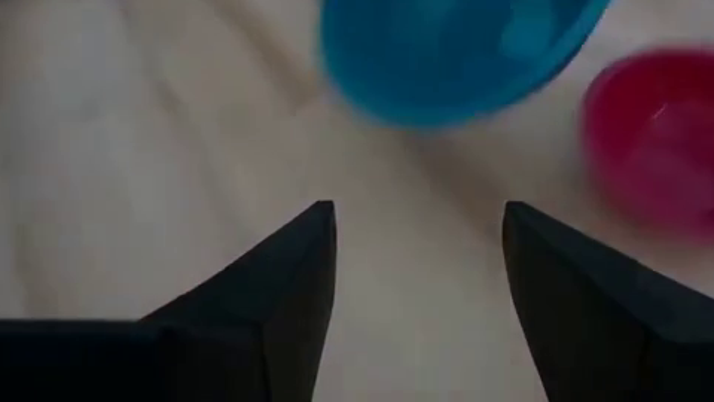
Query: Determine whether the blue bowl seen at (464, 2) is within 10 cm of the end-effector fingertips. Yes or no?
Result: No
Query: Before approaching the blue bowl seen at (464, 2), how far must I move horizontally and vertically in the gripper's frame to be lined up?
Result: Right by 3.8 cm and up by 3.3 cm
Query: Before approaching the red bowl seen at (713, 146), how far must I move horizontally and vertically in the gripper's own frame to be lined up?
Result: Right by 17.7 cm and down by 4.2 cm
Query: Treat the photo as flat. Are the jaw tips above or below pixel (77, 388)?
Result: Above
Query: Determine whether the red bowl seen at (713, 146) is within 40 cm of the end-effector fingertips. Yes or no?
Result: Yes
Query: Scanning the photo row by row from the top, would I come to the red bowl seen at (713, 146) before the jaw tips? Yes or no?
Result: Yes
